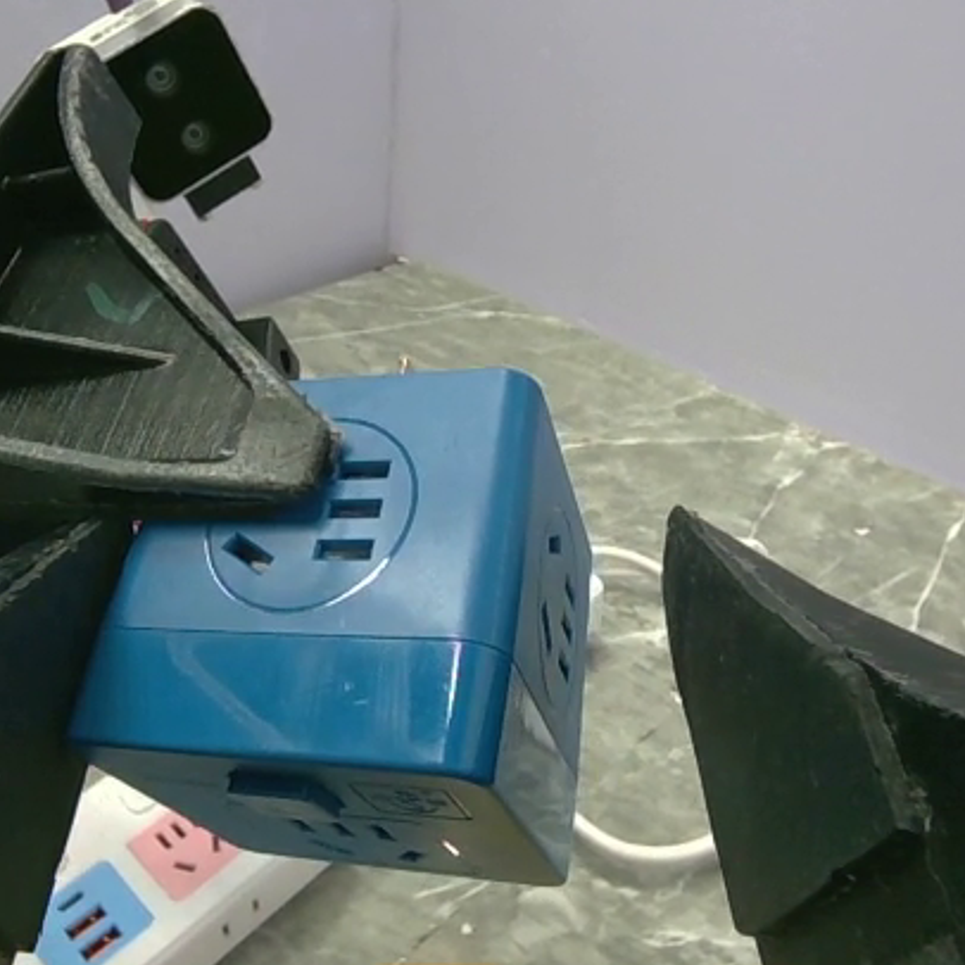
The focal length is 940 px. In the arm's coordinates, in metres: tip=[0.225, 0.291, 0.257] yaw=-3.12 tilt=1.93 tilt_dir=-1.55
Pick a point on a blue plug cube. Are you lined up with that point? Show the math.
Blue plug cube: at (338, 593)
Spot straight below the gripper: (393, 536)
Gap right in the image ≈ -0.007 m
Gap up in the image ≈ -0.027 m
Image right, in the arm's axes = (cos(yaw), sin(yaw)) = (cos(-3.12), sin(-3.12)) = (-1.000, -0.022)
Image up, in the arm's axes = (-sin(yaw), cos(yaw)) = (0.022, -1.000)
Move = gap right × image right + gap up × image up = -0.007 × (-1.000, -0.022) + (-0.027) × (0.022, -1.000) = (0.006, 0.027) m
Target = tip + move = (0.225, 0.291) + (0.006, 0.027) = (0.231, 0.318) m
Distance to move = √(0.006² + 0.027²) = 0.028 m
Lined up (within 0.02 m)? 0.028 ≥ 0.02, so no
